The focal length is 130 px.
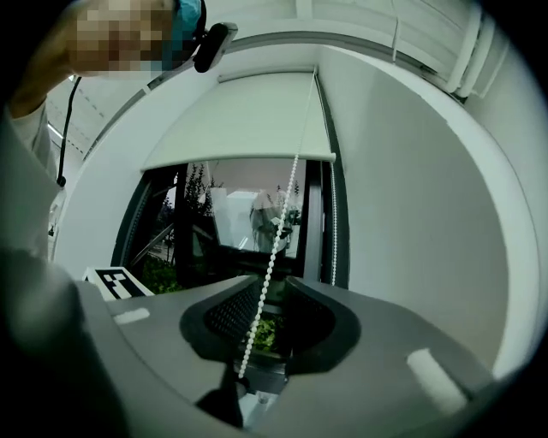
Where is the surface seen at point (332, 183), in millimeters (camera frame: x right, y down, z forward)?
(130, -74, 273)

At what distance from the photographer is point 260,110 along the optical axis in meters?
0.362

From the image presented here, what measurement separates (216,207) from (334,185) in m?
0.509

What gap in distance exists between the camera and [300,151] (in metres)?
0.279

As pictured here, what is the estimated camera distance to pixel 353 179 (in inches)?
9.02

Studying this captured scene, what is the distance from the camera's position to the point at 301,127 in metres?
0.315

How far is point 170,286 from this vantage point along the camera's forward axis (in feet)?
2.196

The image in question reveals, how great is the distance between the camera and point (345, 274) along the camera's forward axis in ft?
0.667

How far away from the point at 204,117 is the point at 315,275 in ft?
2.036

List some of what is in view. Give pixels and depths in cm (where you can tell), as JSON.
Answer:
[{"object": "blind", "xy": [248, 121], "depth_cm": 34.2}, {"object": "window", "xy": [232, 219]}]

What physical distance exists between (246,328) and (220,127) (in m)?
0.477

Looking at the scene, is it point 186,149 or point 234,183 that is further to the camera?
point 234,183

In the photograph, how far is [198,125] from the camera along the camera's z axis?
1.211 feet

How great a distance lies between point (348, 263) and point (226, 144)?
395mm

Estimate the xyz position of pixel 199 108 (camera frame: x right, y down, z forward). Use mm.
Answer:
(-337, -480, 426)

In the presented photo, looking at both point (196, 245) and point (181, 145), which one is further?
point (196, 245)

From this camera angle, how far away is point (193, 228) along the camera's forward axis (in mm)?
591

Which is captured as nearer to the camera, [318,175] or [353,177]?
[353,177]
